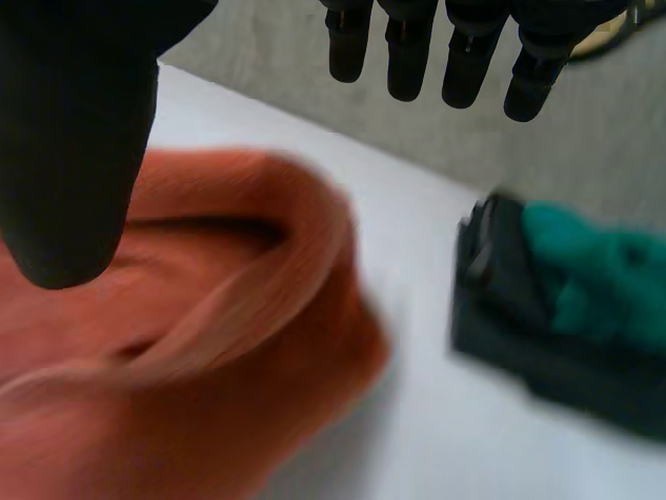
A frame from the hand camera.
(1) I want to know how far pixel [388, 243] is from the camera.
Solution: 16.5 inches.
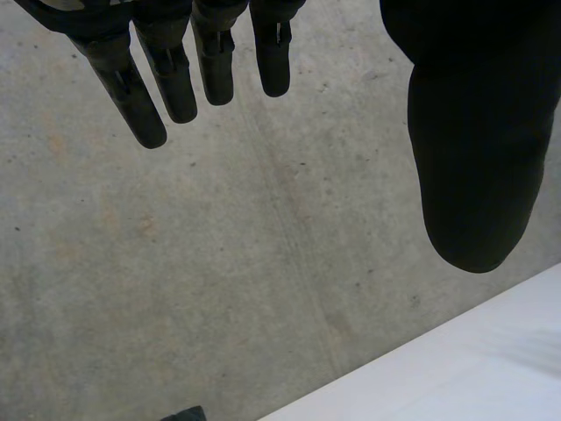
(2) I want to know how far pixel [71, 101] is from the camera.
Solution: 24.1 inches.
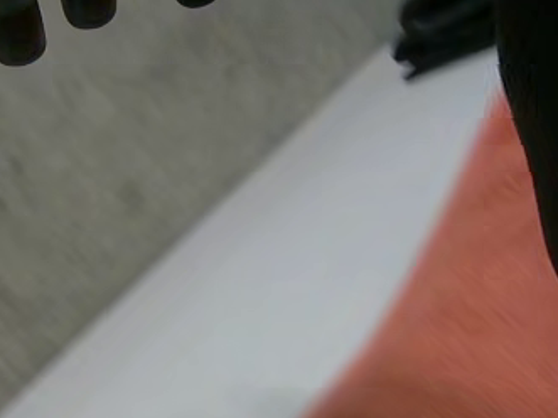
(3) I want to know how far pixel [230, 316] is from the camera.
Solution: 16.5 inches.
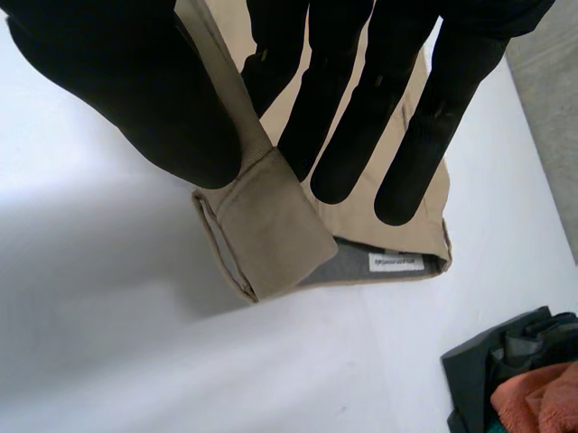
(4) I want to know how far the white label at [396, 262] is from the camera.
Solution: 14.0 inches.
